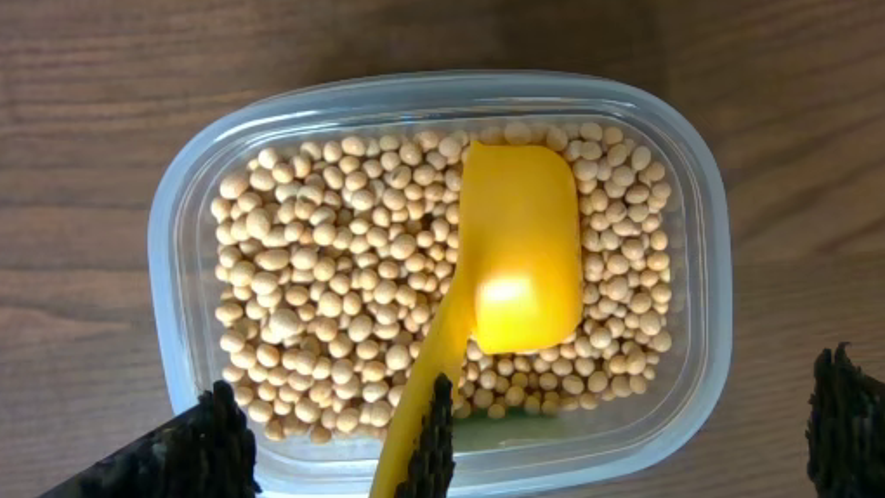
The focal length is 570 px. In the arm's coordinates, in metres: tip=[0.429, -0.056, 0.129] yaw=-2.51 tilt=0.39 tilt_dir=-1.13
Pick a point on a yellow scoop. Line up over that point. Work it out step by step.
Yellow scoop: at (512, 299)
Where the gripper would land: (497, 343)
Gap right in the picture ≈ 0.004 m
Gap up in the picture ≈ 0.013 m
Picture right, in the arm's axes = (cos(yaw), sin(yaw)) = (cos(-2.51), sin(-2.51)) = (-0.807, -0.590)
Picture up, in the arm's axes = (-sin(yaw), cos(yaw)) = (0.590, -0.807)
Move = gap right * picture right + gap up * picture up = 0.004 * (-0.807, -0.590) + 0.013 * (0.590, -0.807) = (0.004, -0.013) m
Target = tip + move = (0.429, -0.056) + (0.004, -0.013) = (0.433, -0.069) m
Length of the move = sqrt(0.004^2 + (-0.013)^2) = 0.014 m
Lined up before moving (within 0.02 m)? 0.014 < 0.02, so yes
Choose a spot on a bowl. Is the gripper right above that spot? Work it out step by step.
Bowl: at (524, 455)
Where the gripper would land: (497, 343)
Gap right in the picture ≈ 0.008 m
Gap up in the picture ≈ -0.036 m
Picture right, in the arm's axes = (cos(yaw), sin(yaw)) = (cos(-2.51), sin(-2.51)) = (-0.807, -0.590)
Picture up, in the arm's axes = (-sin(yaw), cos(yaw)) = (0.590, -0.807)
Move = gap right * picture right + gap up * picture up = 0.008 * (-0.807, -0.590) + (-0.036) * (0.590, -0.807) = (-0.028, 0.024) m
Target = tip + move = (0.429, -0.056) + (-0.028, 0.024) = (0.401, -0.032) m
Length of the move = sqrt((-0.028)^2 + 0.024^2) = 0.037 m
Lined up (within 0.02 m)? 0.037 >= 0.02, so no
